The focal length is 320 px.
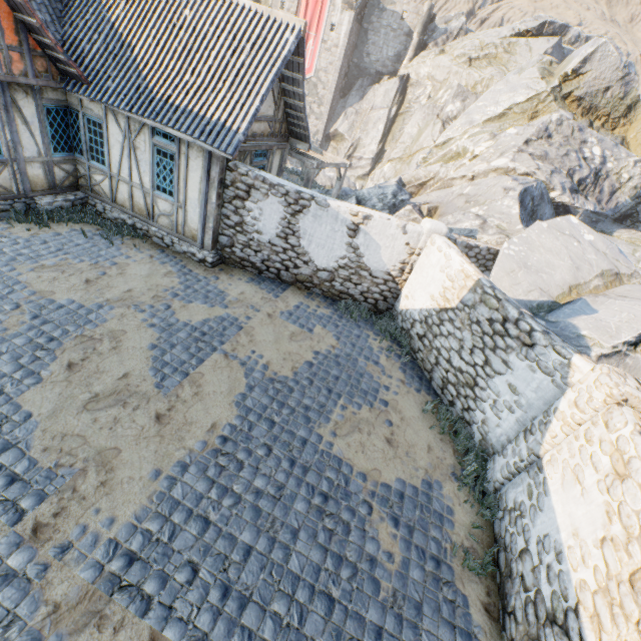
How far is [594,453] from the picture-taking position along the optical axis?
14.9 ft

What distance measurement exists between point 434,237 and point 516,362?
4074 mm

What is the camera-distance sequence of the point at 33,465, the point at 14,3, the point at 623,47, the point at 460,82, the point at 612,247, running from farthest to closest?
the point at 623,47
the point at 460,82
the point at 612,247
the point at 14,3
the point at 33,465

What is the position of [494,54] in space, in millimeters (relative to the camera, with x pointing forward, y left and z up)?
(28938, -15690, 24009)

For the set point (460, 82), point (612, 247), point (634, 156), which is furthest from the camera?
point (460, 82)

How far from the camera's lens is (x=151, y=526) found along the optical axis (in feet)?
14.4

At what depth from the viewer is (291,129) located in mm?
11312

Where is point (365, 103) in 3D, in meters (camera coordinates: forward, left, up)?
(35.88, -4.99, 24.27)

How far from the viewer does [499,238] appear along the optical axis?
11.2m

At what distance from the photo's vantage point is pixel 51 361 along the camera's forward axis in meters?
5.90

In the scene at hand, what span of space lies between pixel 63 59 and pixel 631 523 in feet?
44.6

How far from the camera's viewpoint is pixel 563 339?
21.0ft

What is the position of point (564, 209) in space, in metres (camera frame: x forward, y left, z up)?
(15.62, -11.88, 5.39)

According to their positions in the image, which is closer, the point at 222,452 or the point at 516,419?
the point at 222,452

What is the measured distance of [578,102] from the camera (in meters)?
21.0

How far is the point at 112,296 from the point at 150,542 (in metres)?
5.61

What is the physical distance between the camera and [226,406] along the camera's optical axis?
20.5 feet

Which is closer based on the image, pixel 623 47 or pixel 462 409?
pixel 462 409

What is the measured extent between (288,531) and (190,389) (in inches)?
123

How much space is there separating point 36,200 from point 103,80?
3976 mm

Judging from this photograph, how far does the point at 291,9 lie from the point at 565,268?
4075cm

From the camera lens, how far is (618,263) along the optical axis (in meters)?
9.19

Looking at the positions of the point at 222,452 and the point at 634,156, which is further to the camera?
the point at 634,156
